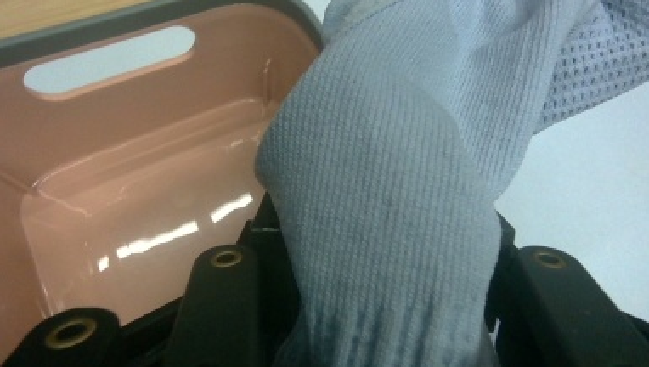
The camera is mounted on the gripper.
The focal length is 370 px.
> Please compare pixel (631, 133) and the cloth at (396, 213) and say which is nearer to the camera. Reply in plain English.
Weighing pixel (631, 133) against the cloth at (396, 213) for camera distance, the nearer is the cloth at (396, 213).
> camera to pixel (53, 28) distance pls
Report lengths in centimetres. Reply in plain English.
The z-distance from the camera to pixel (53, 28) is 16.8 centimetres.
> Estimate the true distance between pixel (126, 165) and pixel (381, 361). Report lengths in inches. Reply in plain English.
Going straight from pixel (126, 165) to pixel (381, 361) covers 8.7 inches.
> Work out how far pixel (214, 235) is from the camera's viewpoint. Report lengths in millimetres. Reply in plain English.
The z-distance from the camera to pixel (214, 235) is 225 millimetres.
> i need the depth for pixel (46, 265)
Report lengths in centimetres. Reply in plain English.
The distance from the camera to pixel (46, 265) is 20.7 centimetres.
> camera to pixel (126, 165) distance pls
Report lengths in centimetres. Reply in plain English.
From the lens, pixel (126, 165) is about 23.4 centimetres away.
